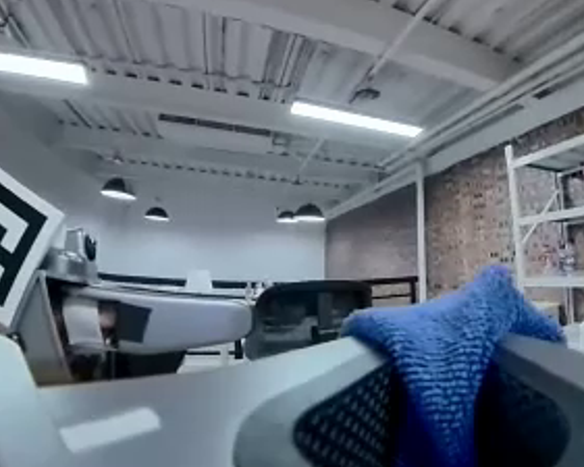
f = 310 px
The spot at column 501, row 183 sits 102.6 inches from the camera.
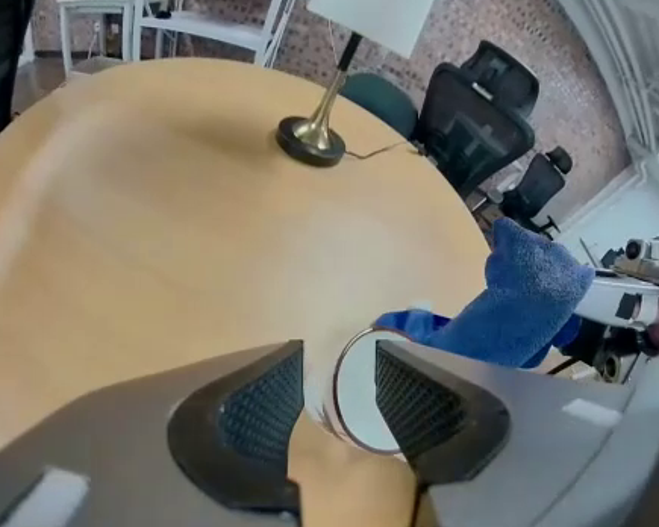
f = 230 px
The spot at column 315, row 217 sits 12.1 inches from the camera.
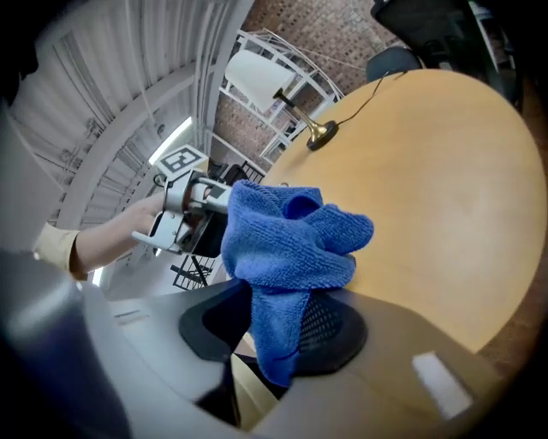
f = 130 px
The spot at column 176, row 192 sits 5.2 inches from the camera.
